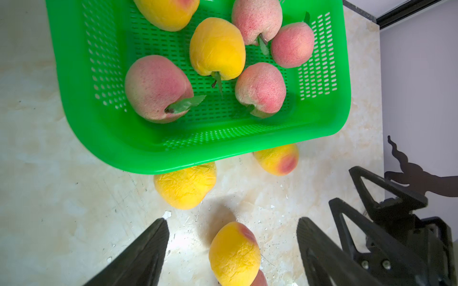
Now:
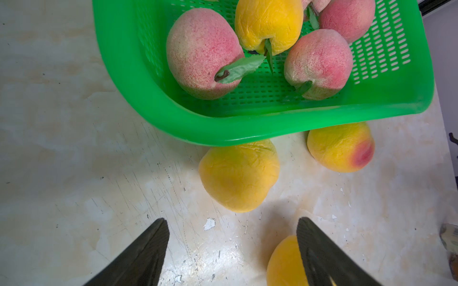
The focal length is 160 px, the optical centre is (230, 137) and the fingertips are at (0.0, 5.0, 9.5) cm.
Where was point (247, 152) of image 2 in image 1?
[187, 170]
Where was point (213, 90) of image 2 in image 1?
[164, 119]
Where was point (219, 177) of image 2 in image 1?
[165, 187]
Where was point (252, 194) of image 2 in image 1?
[189, 199]
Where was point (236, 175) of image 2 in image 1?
[177, 186]
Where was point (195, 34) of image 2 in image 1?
[144, 84]
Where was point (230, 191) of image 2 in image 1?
[173, 196]
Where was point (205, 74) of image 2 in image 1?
[155, 111]
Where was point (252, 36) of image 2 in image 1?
[202, 69]
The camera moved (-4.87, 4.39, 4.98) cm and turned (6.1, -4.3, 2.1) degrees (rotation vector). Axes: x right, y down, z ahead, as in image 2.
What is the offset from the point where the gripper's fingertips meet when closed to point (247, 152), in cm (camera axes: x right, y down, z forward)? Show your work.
Match in image 1: (187, 170)
Lens distortion: small
Without the rotation = (187, 170) rotated by (-6.1, 4.3, -2.1) degrees = (200, 189)
Disparity in x = 200 - 247 = -47 px
Pixels from centre = 200 - 230 = -30 px
Depth = (focal length * move right - pixels from centre * move ahead) / disparity = (160 * (-4.87) - (-30) * 4.98) / (-47) = (-779.2 - (-149.4)) / (-47) = -629.8 / (-47) = 13.4 cm
Right of the camera = (x - centre x) * depth / focal length = (247 - 230) * 13.4 / 160 = 1.4 cm
Down from the camera = (y - centre y) * depth / focal length = (152 - 137) * 13.4 / 160 = 1.3 cm
From the fingertips = (right, down, depth) - fingertips = (1.4, 1.3, 13.4) - (0.0, 5.0, 9.5) = (1.4, -3.7, 3.9) cm
Between the fingers? no
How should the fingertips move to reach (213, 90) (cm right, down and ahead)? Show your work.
Match in image 1: (164, 119)
Lens distortion: small
Without the rotation = (164, 119) rotated by (-6.1, 4.3, -2.1) degrees = (178, 139)
Disparity in y = 139 - 90 = 49 px
Pixels from centre = 139 - 137 = 2 px
Depth = (focal length * move down - pixels from centre * move ahead) / disparity = (160 * 4.39 - 2 * 4.98) / 49 = (702.4 - 9.96) / 49 = 692.44 / 49 = 14.1 cm
Right of the camera ~ -1.5 cm
Down from the camera ~ -3.9 cm
From the fingertips = (right, down, depth) - fingertips = (-1.5, -3.9, 14.1) - (0.0, 5.0, 9.5) = (-1.5, -8.9, 4.6) cm
Between the fingers? no
